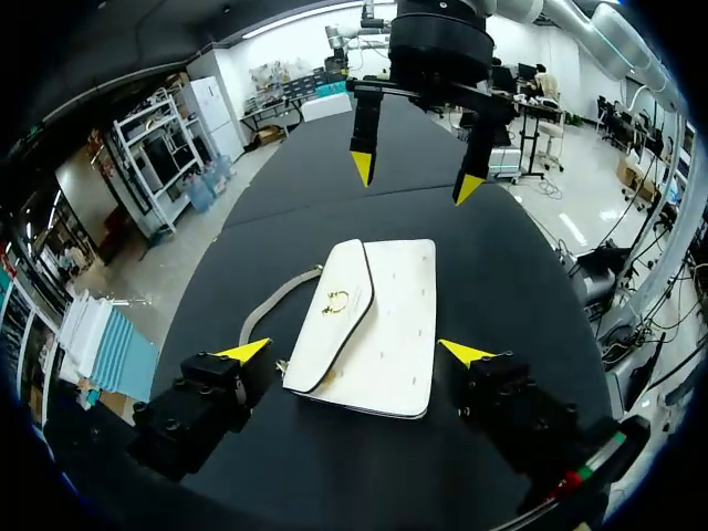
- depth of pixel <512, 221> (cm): 34.5
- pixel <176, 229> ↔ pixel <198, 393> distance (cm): 362.9
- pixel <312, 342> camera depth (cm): 22.1
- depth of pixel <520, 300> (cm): 25.0
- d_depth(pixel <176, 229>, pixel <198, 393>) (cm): 258.2
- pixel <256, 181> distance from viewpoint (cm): 70.1
